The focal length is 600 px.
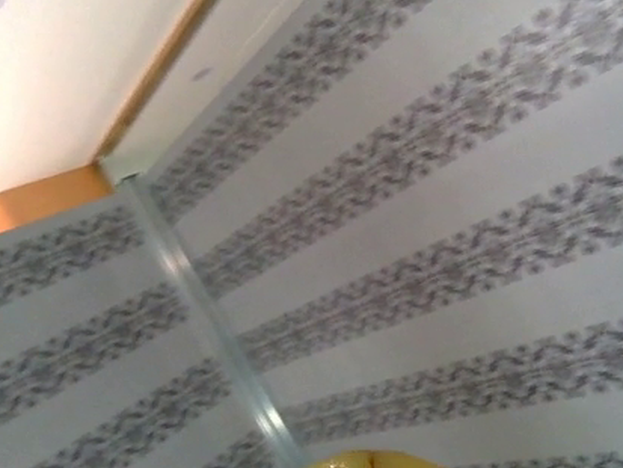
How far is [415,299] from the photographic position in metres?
0.674

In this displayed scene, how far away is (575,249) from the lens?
1.698 ft

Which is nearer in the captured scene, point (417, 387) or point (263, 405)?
point (417, 387)

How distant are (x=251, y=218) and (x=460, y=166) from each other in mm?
339

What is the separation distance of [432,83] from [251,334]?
51.2 centimetres

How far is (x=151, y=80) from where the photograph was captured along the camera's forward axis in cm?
314.3

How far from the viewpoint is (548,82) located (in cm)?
48.4

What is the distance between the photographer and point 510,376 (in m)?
0.618

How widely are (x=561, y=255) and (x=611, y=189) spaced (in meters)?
0.080

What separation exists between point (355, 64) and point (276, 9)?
2612 mm

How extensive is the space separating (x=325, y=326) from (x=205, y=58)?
265.3cm

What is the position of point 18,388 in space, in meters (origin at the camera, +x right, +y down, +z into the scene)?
(-0.372, 0.198, 0.781)

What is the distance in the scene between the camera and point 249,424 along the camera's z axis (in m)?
0.940

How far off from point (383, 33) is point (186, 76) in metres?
2.829

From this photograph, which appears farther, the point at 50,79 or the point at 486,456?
the point at 50,79

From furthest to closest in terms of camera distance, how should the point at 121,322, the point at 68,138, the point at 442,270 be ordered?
the point at 68,138 → the point at 121,322 → the point at 442,270

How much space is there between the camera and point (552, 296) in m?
0.550

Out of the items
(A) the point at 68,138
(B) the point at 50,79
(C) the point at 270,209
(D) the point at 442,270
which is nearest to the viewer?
(D) the point at 442,270

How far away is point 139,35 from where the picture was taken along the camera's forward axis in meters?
2.710

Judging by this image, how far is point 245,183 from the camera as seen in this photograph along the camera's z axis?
2.631ft

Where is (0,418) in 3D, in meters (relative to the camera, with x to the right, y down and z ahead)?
(-0.384, 0.230, 0.759)

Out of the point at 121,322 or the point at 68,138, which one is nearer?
the point at 121,322

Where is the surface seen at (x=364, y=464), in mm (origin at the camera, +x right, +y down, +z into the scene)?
(8, 35, 88)
